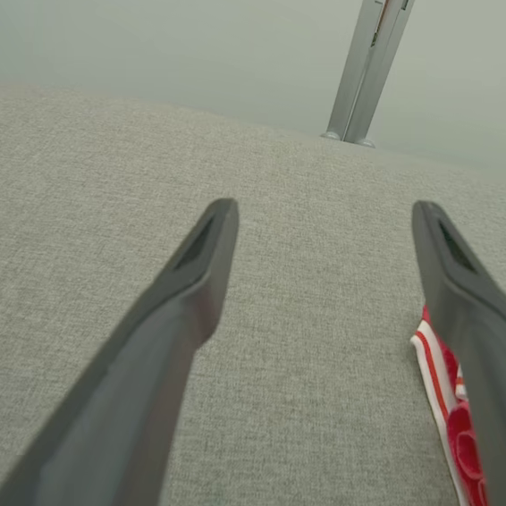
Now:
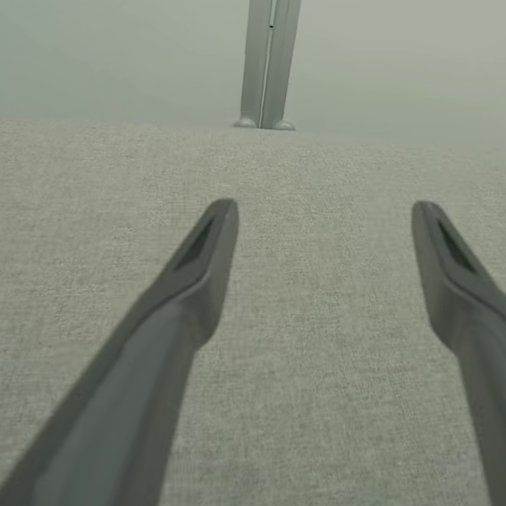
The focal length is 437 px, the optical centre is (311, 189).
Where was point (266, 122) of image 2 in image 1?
[350, 137]
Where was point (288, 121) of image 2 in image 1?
[370, 139]
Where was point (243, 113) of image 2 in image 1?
[330, 127]
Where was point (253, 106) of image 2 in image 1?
[341, 121]
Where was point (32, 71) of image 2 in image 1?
[152, 62]
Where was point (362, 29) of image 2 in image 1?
[457, 63]
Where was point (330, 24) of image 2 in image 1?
[427, 55]
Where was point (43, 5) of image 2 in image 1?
[173, 6]
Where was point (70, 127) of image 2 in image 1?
[204, 119]
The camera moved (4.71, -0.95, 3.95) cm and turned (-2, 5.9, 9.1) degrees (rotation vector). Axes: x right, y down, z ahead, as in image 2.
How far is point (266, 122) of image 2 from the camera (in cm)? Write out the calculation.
Match in image 1: (350, 137)
Lens distortion: small
With the camera's turn undone = (350, 137) rotated by (2, -5.9, -9.1) degrees = (295, 120)
Parallax in x = 295 - 266 = 29 px
Pixels from centre = 295 - 311 = -16 px
Depth = (focal length * move right - pixels from centre * move ahead) / parallax = (437 * 4.71 - (-16) * 3.95) / 29 = (2058.27 - (-63.2)) / 29 = 2121.47 / 29 = 73.2 cm
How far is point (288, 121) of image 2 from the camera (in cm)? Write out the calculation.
Match in image 1: (370, 139)
Lens distortion: small
With the camera's turn undone = (370, 139) rotated by (2, -5.9, -9.1) degrees = (315, 119)
Parallax in x = 315 - 288 = 27 px
Pixels from centre = 315 - 311 = 4 px
Depth = (focal length * move right - pixels from centre * move ahead) / parallax = (437 * 4.71 - 4 * 3.95) / 27 = (2058.27 - 15.8) / 27 = 2042.47 / 27 = 75.6 cm
